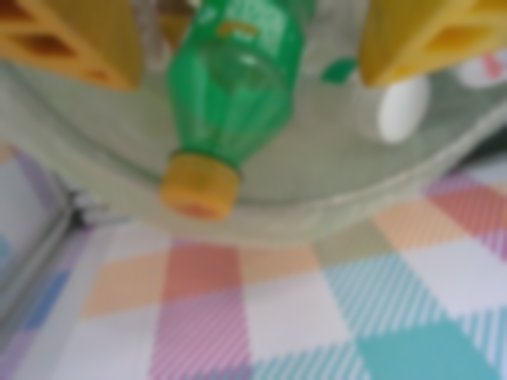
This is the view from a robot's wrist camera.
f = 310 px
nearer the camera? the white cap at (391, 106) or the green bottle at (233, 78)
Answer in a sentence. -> Of the white cap at (391, 106) and the green bottle at (233, 78), the camera is closer to the green bottle.
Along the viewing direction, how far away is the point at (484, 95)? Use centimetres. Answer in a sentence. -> Along the camera's viewing axis, the point at (484, 95) is 15 centimeters out.
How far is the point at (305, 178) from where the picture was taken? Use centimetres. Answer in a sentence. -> The camera is separated from the point at (305, 178) by 17 centimeters.
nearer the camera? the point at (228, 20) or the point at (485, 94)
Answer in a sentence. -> Of the point at (228, 20) and the point at (485, 94), the camera is closer to the point at (228, 20).
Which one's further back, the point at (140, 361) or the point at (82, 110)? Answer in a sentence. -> Of the point at (140, 361) and the point at (82, 110), the one sitting further away is the point at (140, 361).
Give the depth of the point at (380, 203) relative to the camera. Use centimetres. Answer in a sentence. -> From the lens, the point at (380, 203) is about 15 centimeters away.
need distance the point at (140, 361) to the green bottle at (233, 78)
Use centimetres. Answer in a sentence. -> The distance of the point at (140, 361) from the green bottle at (233, 78) is about 26 centimeters.
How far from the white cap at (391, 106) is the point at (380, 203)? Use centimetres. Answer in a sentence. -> The distance from the point at (380, 203) to the white cap at (391, 106) is 5 centimeters.
